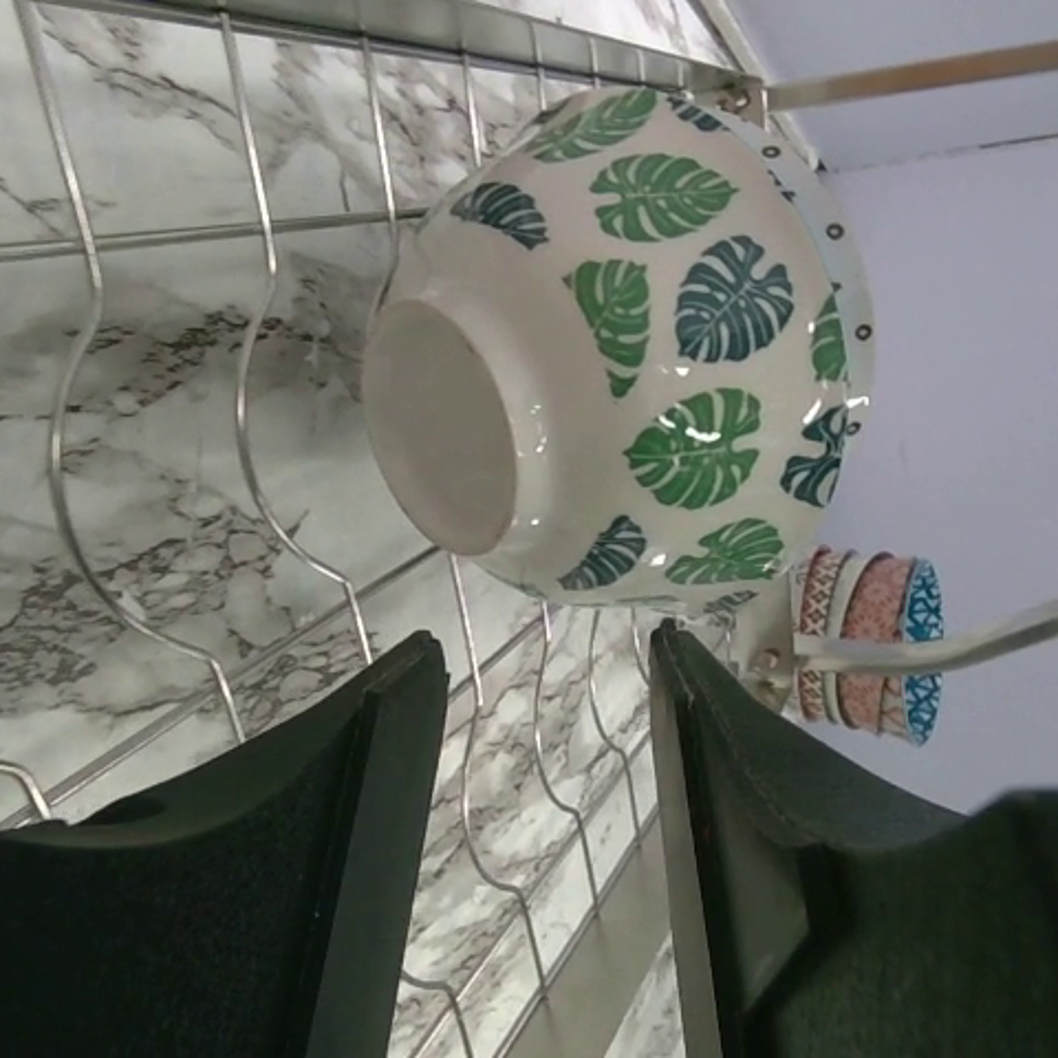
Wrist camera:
Q1. Determine whether the leaf-print bowl @ x=620, y=347 is narrower than 5 cm. Reply YES or NO.
A1. NO.

Q2. please estimate depth for the leaf-print bowl @ x=620, y=347
Use centimetres.
A2. Approx. 15 cm.

